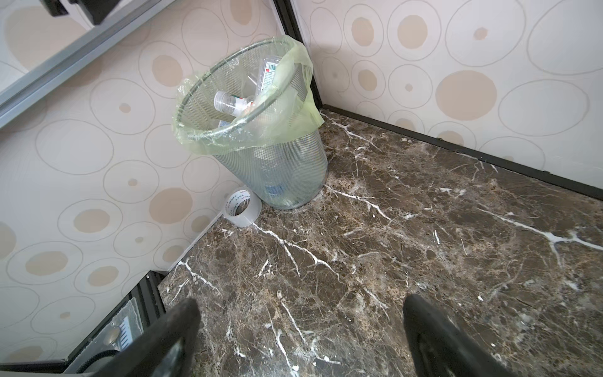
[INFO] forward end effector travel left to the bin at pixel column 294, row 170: 352 mm.
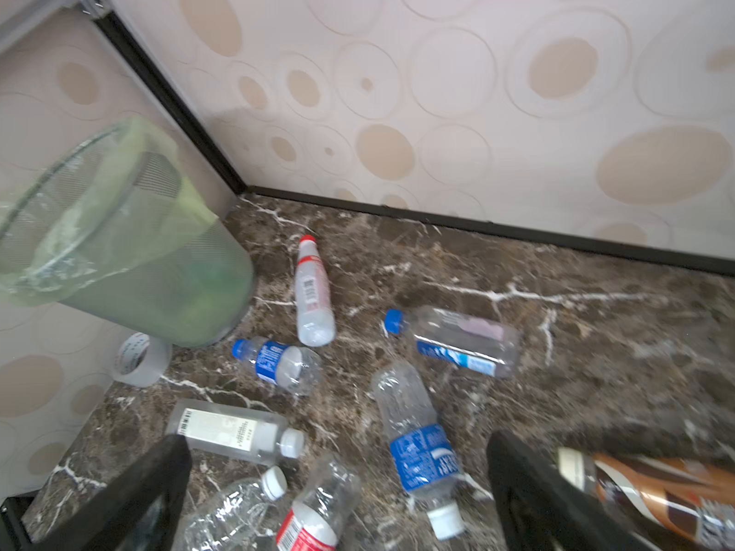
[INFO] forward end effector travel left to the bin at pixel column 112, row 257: 265 mm.
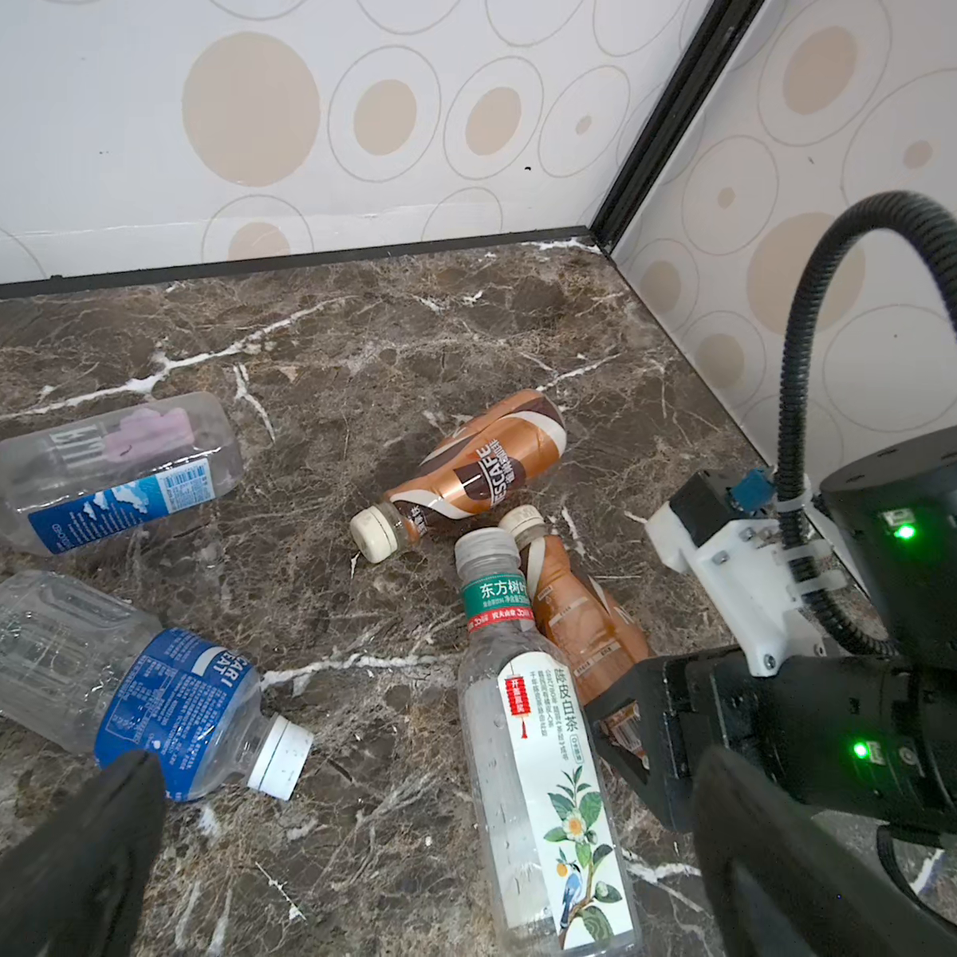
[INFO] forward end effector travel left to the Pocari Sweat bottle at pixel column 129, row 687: 112 mm.
